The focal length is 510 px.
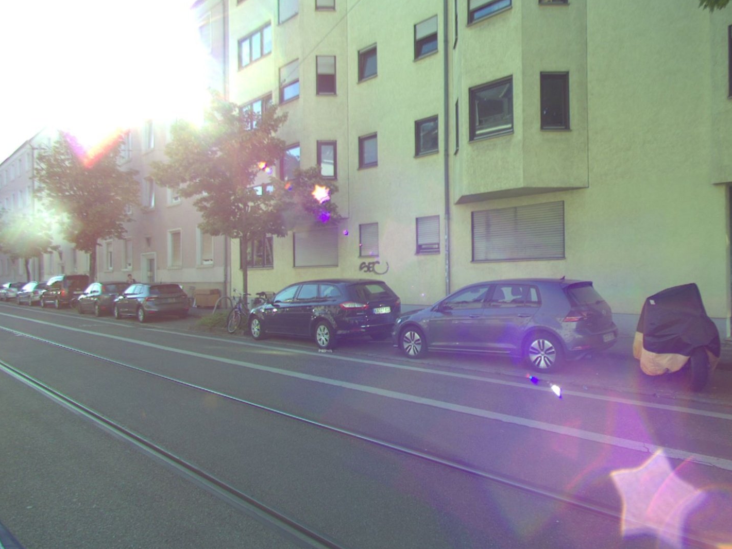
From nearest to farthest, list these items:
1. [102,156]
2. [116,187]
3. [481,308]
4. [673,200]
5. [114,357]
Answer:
[481,308] → [673,200] → [114,357] → [102,156] → [116,187]

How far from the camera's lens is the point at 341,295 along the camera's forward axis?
36.3ft

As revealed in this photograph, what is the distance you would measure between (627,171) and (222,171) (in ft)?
38.4

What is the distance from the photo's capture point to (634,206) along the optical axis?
1020cm

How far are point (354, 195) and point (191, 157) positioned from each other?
494 cm

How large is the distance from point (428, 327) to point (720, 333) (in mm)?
4557

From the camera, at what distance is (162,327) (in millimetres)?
18456

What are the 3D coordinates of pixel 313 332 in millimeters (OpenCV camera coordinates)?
(-1149, 1245, 11510)

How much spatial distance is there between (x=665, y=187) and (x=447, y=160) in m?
5.50

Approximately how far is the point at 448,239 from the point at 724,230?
249 inches

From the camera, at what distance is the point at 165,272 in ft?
89.6

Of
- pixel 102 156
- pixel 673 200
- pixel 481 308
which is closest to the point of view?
pixel 481 308

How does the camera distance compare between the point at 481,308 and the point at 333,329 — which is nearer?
the point at 481,308

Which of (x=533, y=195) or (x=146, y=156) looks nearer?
(x=533, y=195)

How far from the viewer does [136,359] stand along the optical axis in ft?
33.1

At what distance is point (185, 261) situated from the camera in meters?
25.5

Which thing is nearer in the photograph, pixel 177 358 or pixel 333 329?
pixel 177 358

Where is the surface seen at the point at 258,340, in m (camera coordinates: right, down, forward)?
(-2.70, 1.62, 13.22)

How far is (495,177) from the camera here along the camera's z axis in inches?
451

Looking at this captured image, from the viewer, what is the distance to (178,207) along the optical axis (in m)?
26.1

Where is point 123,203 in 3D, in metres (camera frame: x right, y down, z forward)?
(-14.60, -4.20, 31.86)

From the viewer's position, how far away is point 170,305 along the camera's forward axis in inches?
780

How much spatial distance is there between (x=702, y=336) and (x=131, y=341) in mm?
12419
